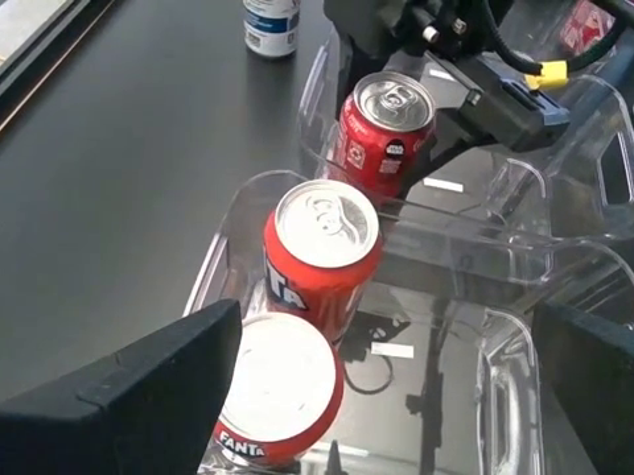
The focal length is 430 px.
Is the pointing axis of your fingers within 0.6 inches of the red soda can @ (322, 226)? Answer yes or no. no
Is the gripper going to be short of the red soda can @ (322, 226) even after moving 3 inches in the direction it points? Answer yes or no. yes
